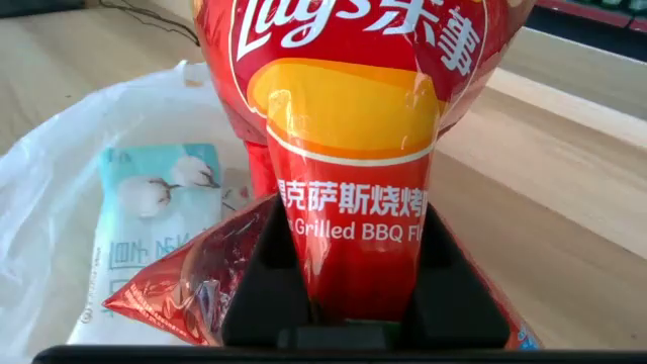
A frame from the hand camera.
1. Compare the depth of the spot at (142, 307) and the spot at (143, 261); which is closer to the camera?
the spot at (142, 307)
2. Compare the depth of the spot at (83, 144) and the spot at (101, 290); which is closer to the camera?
the spot at (101, 290)
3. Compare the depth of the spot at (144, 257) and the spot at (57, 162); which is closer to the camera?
the spot at (144, 257)
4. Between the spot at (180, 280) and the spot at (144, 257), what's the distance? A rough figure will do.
roughly 0.15 meters
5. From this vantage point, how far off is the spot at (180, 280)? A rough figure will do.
roughly 0.11 meters
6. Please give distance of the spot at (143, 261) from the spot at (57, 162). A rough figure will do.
roughly 0.13 meters
